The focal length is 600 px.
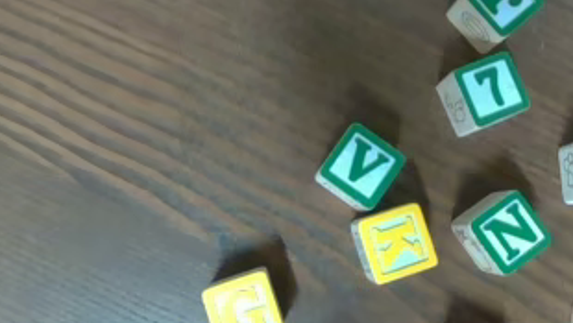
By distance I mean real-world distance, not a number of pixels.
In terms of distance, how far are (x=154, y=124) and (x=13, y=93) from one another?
73mm

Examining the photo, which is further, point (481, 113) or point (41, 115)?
point (41, 115)

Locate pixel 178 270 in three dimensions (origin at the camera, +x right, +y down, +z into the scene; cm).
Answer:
(-5.3, 5.4, 29.8)

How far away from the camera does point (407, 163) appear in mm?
306

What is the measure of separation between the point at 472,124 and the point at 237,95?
117mm

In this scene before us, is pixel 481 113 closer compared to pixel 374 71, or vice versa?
pixel 481 113

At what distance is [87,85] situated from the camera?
30.8 centimetres

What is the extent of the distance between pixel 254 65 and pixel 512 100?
5.07 inches

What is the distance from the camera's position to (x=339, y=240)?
0.989 feet

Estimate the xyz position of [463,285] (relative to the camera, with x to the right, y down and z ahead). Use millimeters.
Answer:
(89, 62, 300)

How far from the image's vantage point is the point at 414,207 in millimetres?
273

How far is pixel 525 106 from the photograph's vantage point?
280 mm

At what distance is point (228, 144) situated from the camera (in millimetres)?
306

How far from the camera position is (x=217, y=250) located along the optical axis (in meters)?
0.300

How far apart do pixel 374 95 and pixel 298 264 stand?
0.095 m

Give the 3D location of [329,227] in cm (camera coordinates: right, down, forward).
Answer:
(2.2, 3.3, 30.2)

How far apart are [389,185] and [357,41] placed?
0.274 ft

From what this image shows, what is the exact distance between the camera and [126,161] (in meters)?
0.304

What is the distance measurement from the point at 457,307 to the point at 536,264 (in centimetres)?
4.6

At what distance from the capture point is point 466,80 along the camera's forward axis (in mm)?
281

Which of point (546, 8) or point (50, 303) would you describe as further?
point (546, 8)
